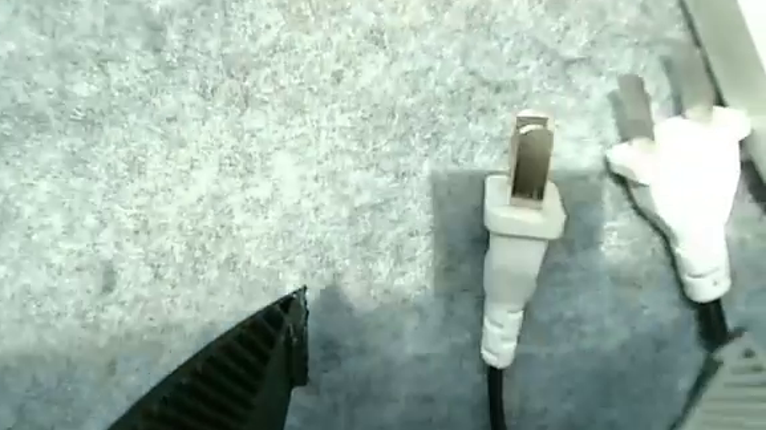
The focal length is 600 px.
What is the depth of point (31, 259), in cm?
13.5
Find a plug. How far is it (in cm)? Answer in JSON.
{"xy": [522, 211], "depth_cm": 12.5}
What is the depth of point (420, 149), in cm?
12.3
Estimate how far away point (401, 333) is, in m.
0.14
